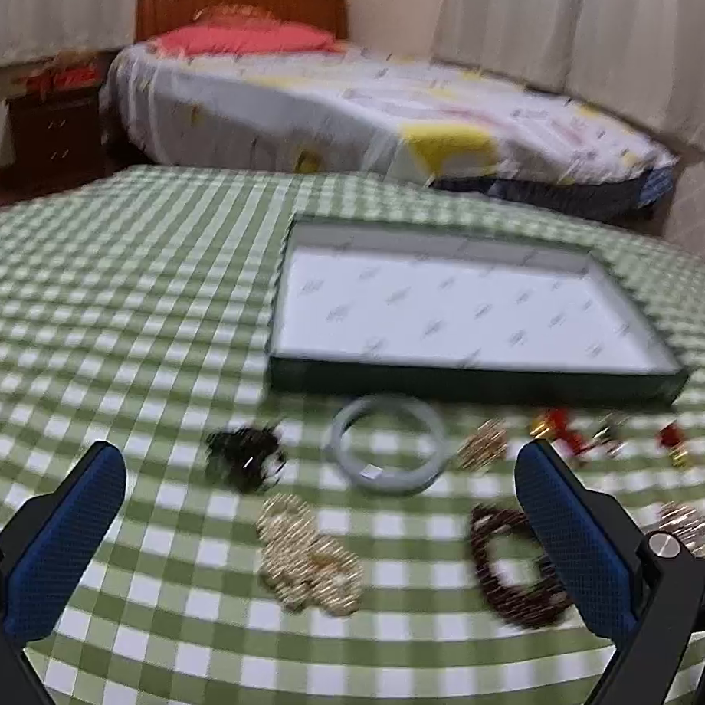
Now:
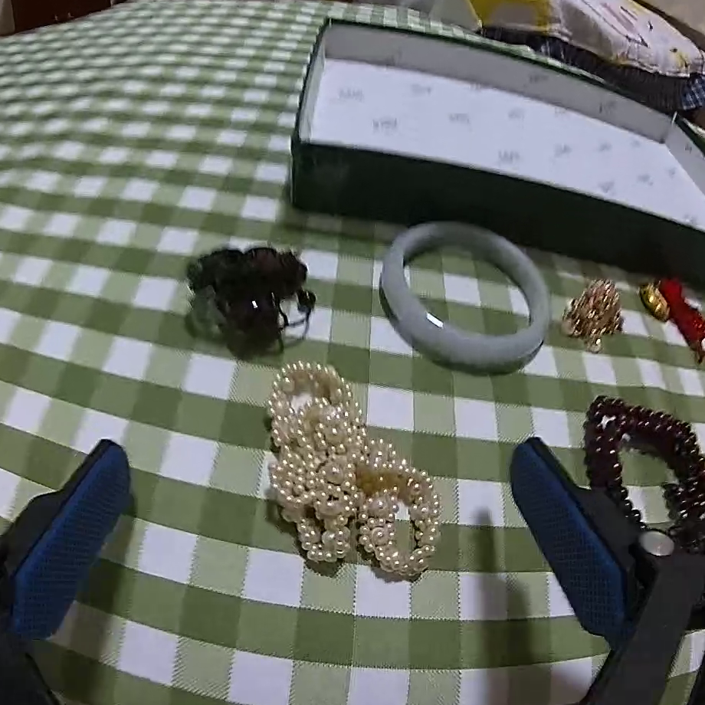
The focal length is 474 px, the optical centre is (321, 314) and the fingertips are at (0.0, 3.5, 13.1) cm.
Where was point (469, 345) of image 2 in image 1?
[387, 479]
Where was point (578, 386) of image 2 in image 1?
[463, 499]
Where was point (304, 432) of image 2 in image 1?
[280, 534]
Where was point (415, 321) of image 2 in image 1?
[351, 466]
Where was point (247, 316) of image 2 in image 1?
[244, 468]
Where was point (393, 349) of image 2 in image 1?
[335, 484]
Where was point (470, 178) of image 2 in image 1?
[387, 367]
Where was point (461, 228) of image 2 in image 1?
[390, 398]
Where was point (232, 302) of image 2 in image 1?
[235, 459]
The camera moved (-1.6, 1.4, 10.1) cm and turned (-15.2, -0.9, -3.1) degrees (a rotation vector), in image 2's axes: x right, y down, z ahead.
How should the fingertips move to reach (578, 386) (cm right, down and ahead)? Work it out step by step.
In image 1: (463, 499)
Lens distortion: too large to triangulate
Depth by eye ≈ 15.6 cm
Right of the camera ≈ 9.5 cm
Down from the camera ≈ 2.7 cm
Offset = (right, down, depth) − fingertips = (9.5, 2.7, 15.6) − (0.0, 3.5, 13.1) = (9.5, -0.8, 2.5) cm
Would closing now pinch that exact spot? no
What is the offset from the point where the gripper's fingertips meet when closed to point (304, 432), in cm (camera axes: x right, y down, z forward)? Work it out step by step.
In image 1: (280, 534)
Lens distortion: too large to triangulate
Depth by eye ≈ 12.9 cm
Right of the camera = (x − centre x) × depth / focal length = (304 − 321) × 12.9 / 474 = -0.5 cm
Down from the camera = (y − centre y) × depth / focal length = (432 − 314) × 12.9 / 474 = 3.2 cm
Offset = (right, down, depth) − fingertips = (-0.5, 3.2, 12.9) − (0.0, 3.5, 13.1) = (-0.5, -0.3, -0.2) cm
Would closing now pinch that exact spot? yes
